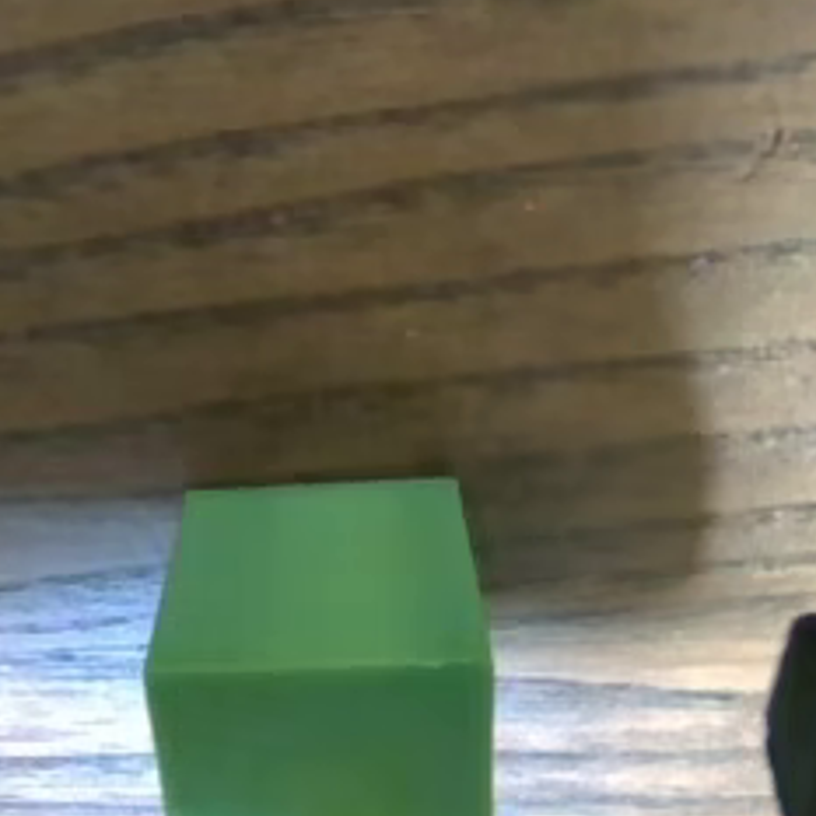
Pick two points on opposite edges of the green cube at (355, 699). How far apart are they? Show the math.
Real size ≈ 2.6 cm
Opposite edges: (149, 707), (492, 695)
Apparent size = √((492 - 149)² + (707 - 695)²) = 343 px
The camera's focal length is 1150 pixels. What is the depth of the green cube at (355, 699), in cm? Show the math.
Depth = focal length × real size / apparent size = 1150 × 2.6 / 343 = 8.7 cm
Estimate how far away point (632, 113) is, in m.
0.099
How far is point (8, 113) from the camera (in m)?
0.102
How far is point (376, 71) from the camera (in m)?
0.100
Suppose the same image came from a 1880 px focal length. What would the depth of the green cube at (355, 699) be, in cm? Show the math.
Depth = focal length × real size / apparent size = 1880 × 2.6 / 343 = 14.3 cm
